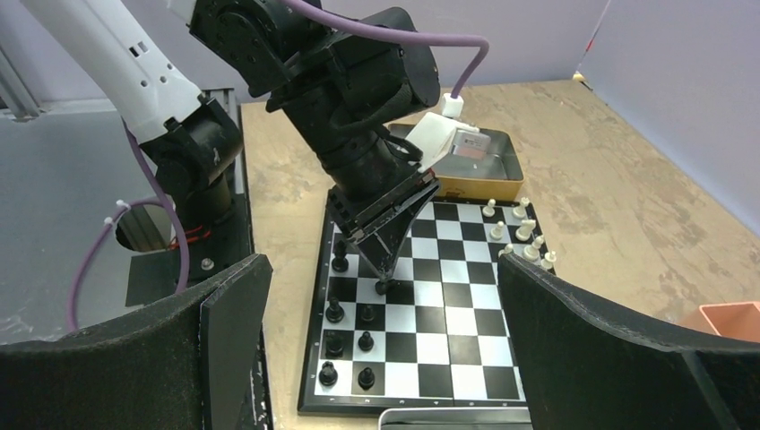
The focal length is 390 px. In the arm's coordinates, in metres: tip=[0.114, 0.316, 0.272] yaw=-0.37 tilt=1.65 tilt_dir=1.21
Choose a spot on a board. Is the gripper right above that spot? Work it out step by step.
Board: at (439, 358)
Where the gripper would land: below the image
Error right in the image ≈ 0.073 m
Error up in the image ≈ 0.072 m
Image right, in the arm's axes = (cos(yaw), sin(yaw)) = (cos(-0.37), sin(-0.37)) = (0.932, -0.362)
Image up, in the arm's axes = (-sin(yaw), cos(yaw)) = (0.362, 0.932)
Move = error right · image right + error up · image up = 0.073 · (0.932, -0.362) + 0.072 · (0.362, 0.932) = (0.094, 0.041) m
Goal = tip + move = (0.114, 0.316) + (0.094, 0.041) = (0.208, 0.357) m
Length of the move = √(0.094² + 0.041²) = 0.103 m
Lined up (within 0.02 m)? 0.103 ≥ 0.02, so no
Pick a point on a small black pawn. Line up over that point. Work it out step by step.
Small black pawn: at (365, 340)
Where the gripper would land: below the image
Error right in the image ≈ -0.001 m
Error up in the image ≈ 0.082 m
Image right, in the arm's axes = (cos(yaw), sin(yaw)) = (cos(-0.37), sin(-0.37)) = (0.932, -0.362)
Image up, in the arm's axes = (-sin(yaw), cos(yaw)) = (0.362, 0.932)
Move = error right · image right + error up · image up = -0.001 · (0.932, -0.362) + 0.082 · (0.362, 0.932) = (0.029, 0.077) m
Goal = tip + move = (0.114, 0.316) + (0.029, 0.077) = (0.143, 0.393) m
Length of the move = √(0.029² + 0.077²) = 0.082 m
Lined up already (within 0.02 m)? 0.082 ≥ 0.02, so no
